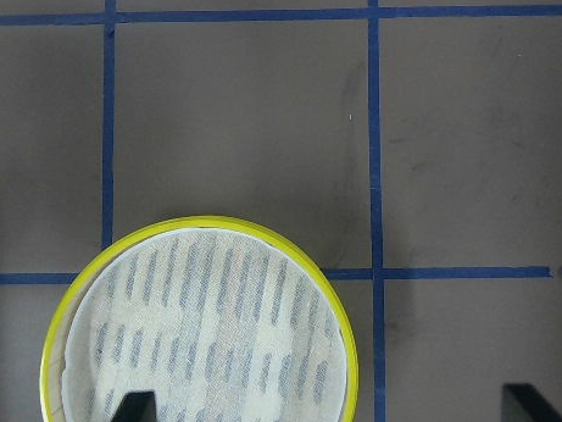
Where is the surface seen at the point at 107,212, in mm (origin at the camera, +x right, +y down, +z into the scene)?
(-158, 2, 516)

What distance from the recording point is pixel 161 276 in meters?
0.43

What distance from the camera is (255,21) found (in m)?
0.52

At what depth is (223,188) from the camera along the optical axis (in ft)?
1.69

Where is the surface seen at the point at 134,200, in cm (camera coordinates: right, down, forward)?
(-13.3, -1.0, 51.6)

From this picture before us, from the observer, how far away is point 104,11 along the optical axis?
0.52 m

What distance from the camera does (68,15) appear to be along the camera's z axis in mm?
518

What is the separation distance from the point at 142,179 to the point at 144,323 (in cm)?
14.6

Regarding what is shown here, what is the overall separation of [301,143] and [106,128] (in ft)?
0.59

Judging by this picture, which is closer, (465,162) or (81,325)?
(81,325)

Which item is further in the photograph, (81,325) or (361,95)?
(361,95)

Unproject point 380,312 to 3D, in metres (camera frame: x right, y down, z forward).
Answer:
(0.090, 0.091, 0.509)

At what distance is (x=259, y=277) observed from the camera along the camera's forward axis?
42.6 cm

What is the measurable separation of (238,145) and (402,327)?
0.22m

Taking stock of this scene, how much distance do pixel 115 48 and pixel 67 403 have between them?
0.31 m

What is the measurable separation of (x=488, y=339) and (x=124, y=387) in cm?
31.3

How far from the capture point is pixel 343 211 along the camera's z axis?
51.1 centimetres

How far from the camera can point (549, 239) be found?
50.7 cm

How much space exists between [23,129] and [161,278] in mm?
213

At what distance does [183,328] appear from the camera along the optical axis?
16.82 inches
